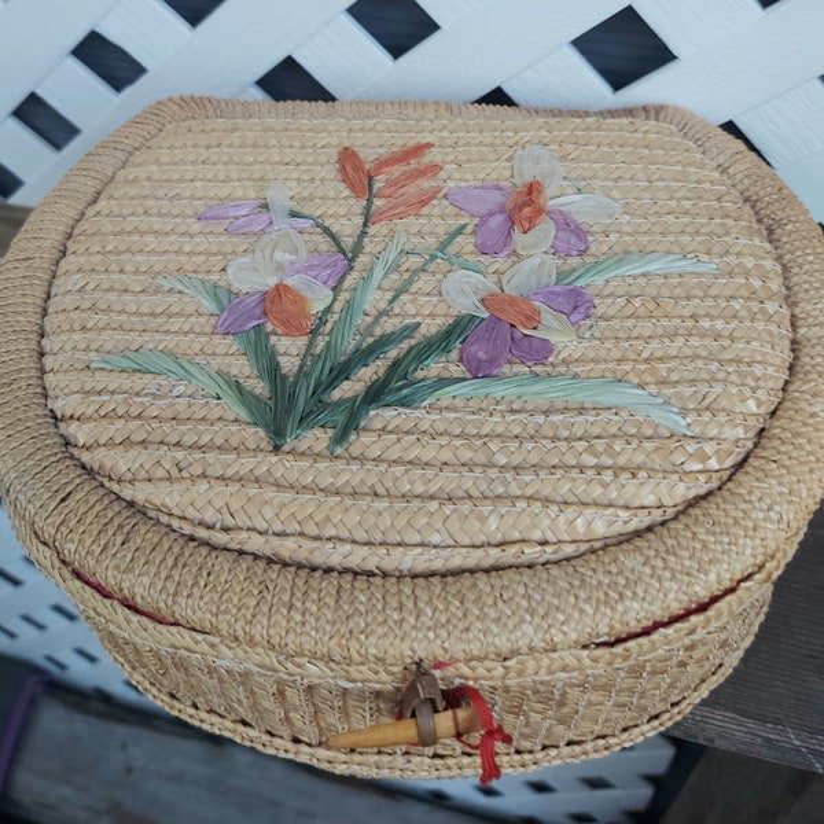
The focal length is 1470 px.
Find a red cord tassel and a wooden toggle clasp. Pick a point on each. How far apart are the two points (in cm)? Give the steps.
Red cord tassel: at (488, 729), depth: about 45.3 cm
Wooden toggle clasp: at (414, 720), depth: about 44.7 cm
Gap across the image: about 2.3 cm
Depth gap = 45.3 - 44.7 = 0.6 cm
Distance = sqrt(gap across the image^2 + depth gap^2) = sqrt(2.3^2 + 0.6^2) = 2.4 cm
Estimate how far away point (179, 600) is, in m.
0.46
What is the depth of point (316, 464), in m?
0.47
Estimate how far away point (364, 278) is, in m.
0.53
